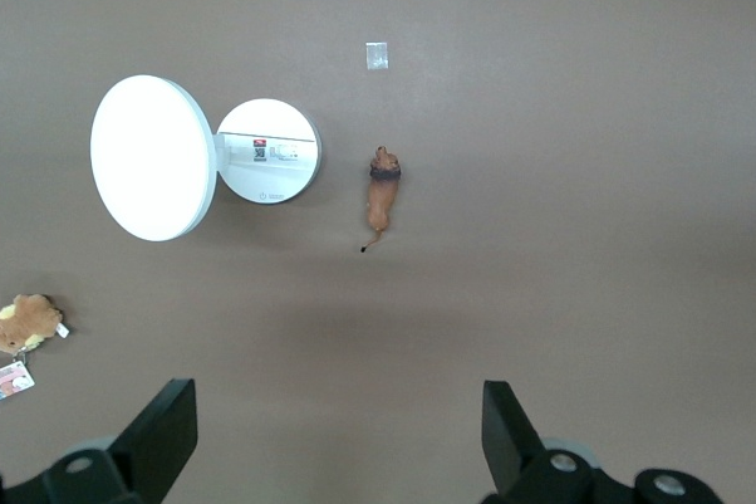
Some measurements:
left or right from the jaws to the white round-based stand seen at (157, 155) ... Left.
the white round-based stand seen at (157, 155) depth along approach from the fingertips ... 0.18 meters.
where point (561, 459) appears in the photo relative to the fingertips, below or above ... Below.
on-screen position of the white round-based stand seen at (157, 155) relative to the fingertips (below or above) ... Above.
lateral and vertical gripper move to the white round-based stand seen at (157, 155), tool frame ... Left by 0.14 meters, up by 0.08 meters.
